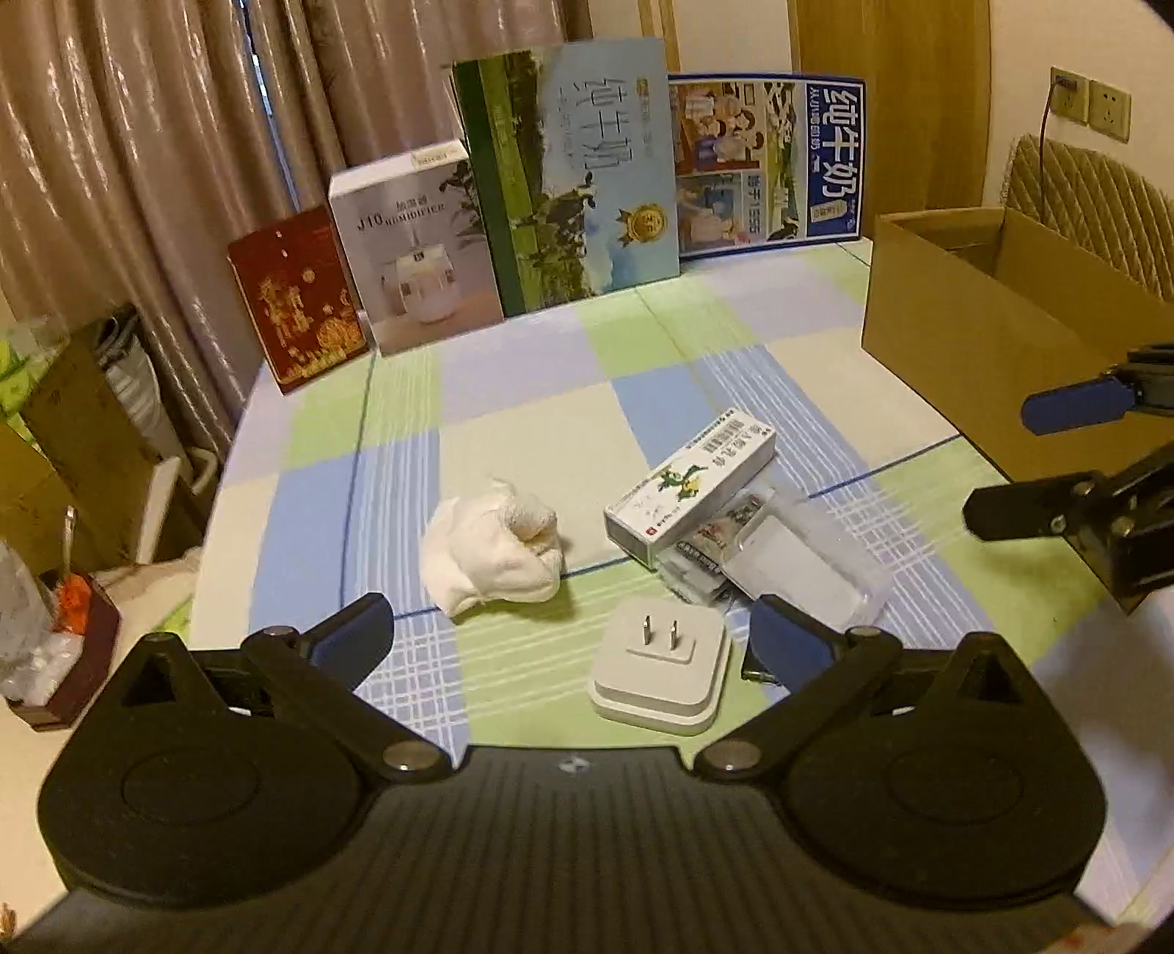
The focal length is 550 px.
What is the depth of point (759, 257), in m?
0.604
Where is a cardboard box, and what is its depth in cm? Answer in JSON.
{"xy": [988, 310], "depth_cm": 28.2}
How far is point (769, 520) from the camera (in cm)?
30.2
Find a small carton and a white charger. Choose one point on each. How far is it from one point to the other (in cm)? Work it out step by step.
Small carton: at (719, 461), depth ≈ 33.3 cm
White charger: at (658, 671), depth ≈ 23.9 cm
Offset in the image plane ≈ 11.0 cm
Depth offset = 33.3 − 23.9 = 9.4 cm
Total distance = √(offset in the image plane² + depth offset²) = √(11.0² + 9.4²) = 14.5 cm
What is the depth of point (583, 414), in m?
0.427
